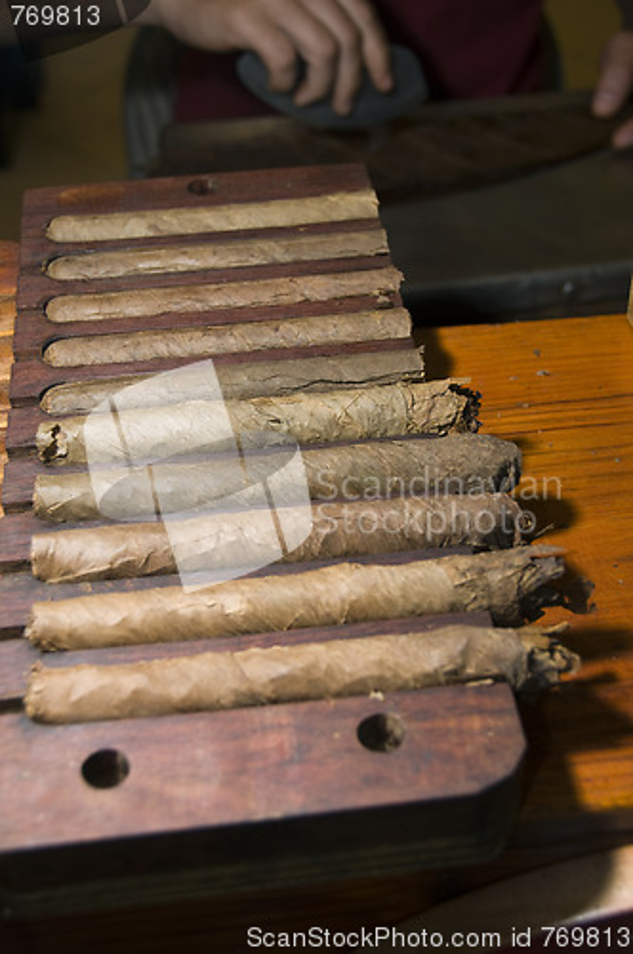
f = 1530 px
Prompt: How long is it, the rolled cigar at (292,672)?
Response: 15.0 cm.

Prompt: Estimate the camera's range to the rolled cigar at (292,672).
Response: 42.0 cm.

